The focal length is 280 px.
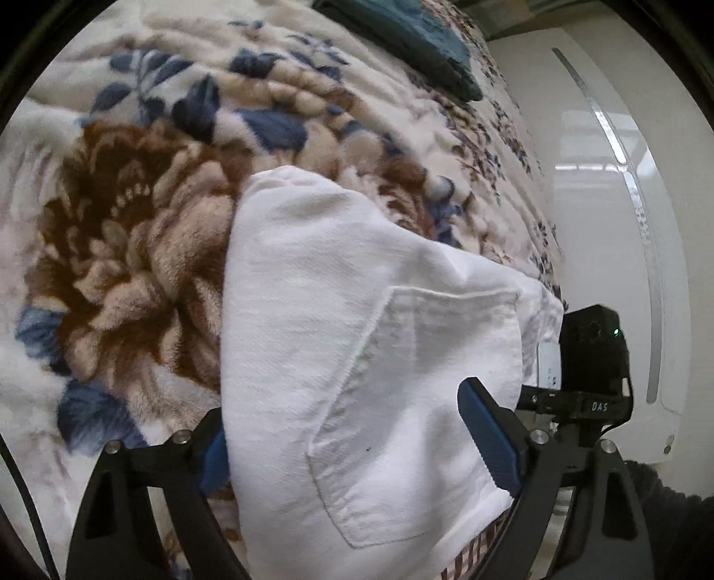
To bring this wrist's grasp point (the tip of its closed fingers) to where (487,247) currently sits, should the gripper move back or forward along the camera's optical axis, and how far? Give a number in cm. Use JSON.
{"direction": "forward", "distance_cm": 17.8}

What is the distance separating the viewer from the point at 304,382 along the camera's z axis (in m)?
0.095

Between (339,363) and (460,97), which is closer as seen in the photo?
(339,363)

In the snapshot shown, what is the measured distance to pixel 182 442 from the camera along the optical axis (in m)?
0.067

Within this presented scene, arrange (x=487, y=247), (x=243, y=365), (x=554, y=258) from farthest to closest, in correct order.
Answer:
(x=554, y=258) → (x=487, y=247) → (x=243, y=365)

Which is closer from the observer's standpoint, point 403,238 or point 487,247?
point 403,238

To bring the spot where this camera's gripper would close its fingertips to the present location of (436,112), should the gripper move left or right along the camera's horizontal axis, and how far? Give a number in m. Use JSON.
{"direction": "right", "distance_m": 0.100}

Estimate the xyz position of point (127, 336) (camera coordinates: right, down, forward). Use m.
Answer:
(-0.105, 0.016, 0.090)

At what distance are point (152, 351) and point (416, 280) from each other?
4.97 inches

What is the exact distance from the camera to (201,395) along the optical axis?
0.354 feet

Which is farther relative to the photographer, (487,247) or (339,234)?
(487,247)

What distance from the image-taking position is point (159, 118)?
0.094 meters

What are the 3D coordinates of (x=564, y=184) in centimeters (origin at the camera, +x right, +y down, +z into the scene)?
(63.8, -36.3, 62.2)

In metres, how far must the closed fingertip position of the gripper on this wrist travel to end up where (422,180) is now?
0.188

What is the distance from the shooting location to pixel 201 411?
0.107 m

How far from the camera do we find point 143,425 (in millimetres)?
87

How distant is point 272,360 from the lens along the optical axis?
0.092 metres

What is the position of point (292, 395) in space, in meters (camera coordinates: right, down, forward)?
(-0.024, 0.034, 0.092)

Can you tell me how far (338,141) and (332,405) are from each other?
17.3 cm

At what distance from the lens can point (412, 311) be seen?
120mm

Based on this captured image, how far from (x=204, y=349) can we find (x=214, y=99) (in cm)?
14.5

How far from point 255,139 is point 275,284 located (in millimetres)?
100

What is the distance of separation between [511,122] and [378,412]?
0.793 meters

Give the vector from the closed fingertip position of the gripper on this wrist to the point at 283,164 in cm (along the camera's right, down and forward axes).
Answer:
(-4.5, -11.7, 1.5)

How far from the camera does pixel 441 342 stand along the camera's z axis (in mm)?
134

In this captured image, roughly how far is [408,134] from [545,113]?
88.7cm

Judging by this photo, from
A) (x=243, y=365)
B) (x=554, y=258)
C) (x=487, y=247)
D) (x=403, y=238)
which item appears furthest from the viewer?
(x=554, y=258)
